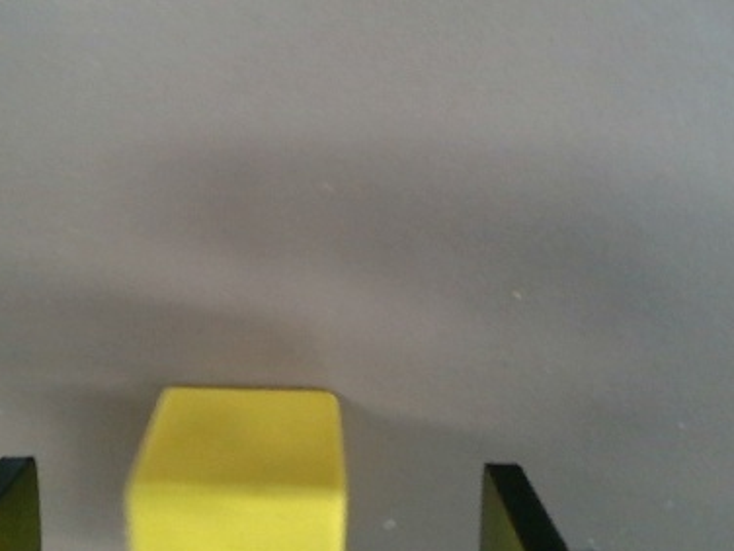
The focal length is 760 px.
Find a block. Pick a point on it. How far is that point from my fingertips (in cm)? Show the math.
Where the fingertips would meet: pixel (267, 481), depth ≈ 16.4 cm
Block: pixel (237, 491), depth ≈ 16.8 cm
Forward = object depth - fingertip depth = 16.8 - 16.4 = 0.4 cm
Right of the fingertips ≈ -0.7 cm
Down from the fingertips ≈ 0.4 cm
Straight-line distance = √(forward² + right² + down²) = √(0.4² + (-0.7)² + 0.4²) = 0.9 cm
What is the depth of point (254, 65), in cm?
19.5
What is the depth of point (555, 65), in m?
0.197
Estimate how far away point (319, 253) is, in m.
0.207
